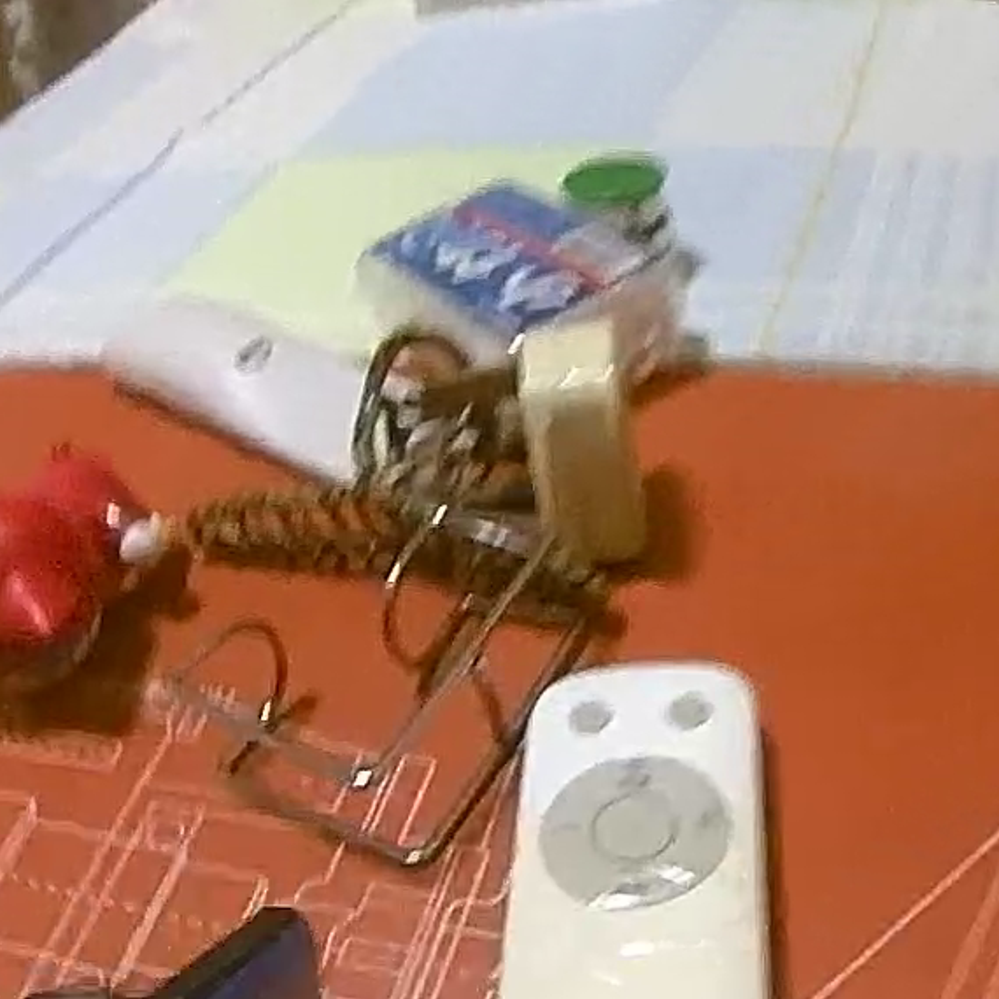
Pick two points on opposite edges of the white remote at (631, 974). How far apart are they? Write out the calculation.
Actual size ≈ 4.1 cm
Opposite edges: (502, 974), (770, 974)
Apparent size = 770 − 502 = 268 px
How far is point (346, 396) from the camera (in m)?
0.33
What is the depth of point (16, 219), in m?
0.49
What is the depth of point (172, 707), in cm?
27.1
